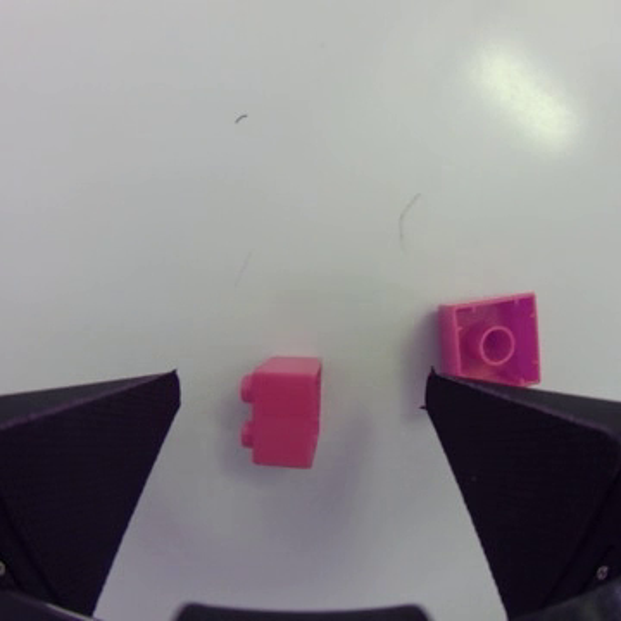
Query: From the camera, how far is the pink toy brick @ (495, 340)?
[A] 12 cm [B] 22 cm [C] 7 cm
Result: A
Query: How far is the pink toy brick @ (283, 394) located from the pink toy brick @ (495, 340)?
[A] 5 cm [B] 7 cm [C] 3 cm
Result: B
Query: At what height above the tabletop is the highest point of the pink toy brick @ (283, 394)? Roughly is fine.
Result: 3 cm
